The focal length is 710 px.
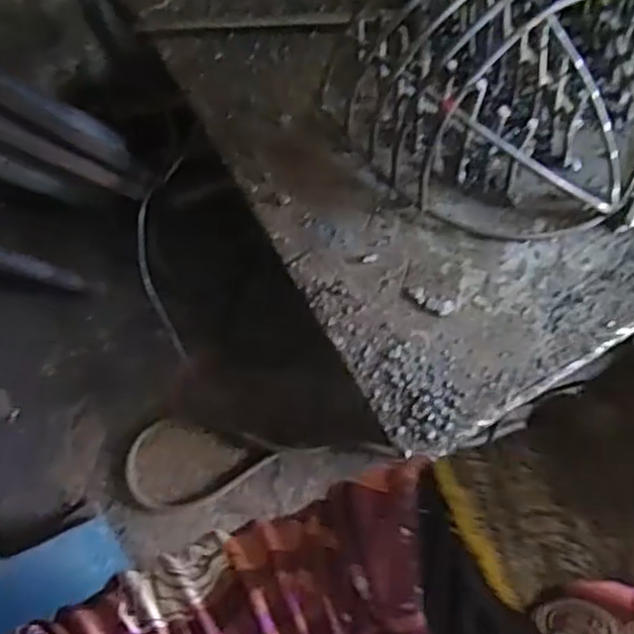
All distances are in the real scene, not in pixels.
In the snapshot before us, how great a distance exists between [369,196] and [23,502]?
1160 mm

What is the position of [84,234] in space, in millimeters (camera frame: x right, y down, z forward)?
(-488, -181, 1559)

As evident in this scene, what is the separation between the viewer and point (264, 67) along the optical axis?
52.3cm

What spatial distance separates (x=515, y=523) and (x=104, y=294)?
128.6 centimetres

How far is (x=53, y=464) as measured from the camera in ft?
4.659

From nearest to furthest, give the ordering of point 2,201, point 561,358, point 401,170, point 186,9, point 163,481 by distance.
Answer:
point 561,358, point 401,170, point 186,9, point 163,481, point 2,201

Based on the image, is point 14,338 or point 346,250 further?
point 14,338

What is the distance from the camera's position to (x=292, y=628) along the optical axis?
0.276 m

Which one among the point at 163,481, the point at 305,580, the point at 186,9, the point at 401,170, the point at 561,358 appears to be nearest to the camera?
the point at 305,580

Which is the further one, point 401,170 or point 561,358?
point 401,170

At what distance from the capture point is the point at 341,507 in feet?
0.941

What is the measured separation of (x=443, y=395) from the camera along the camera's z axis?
17.04 inches

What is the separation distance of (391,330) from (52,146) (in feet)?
3.441

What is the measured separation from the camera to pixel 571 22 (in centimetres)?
49.4

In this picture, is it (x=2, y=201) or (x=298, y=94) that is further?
(x=2, y=201)

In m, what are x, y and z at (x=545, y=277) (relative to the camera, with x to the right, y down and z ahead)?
(0.149, -0.026, 0.446)

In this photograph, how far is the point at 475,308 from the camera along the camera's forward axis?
1.466ft

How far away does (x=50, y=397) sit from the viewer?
1.437 m

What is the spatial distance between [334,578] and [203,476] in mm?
1131

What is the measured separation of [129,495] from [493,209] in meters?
1.090

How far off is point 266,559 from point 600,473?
132 millimetres

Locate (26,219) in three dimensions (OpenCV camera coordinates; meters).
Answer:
(-0.612, -0.213, 1.572)

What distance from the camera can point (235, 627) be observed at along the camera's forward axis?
0.915ft
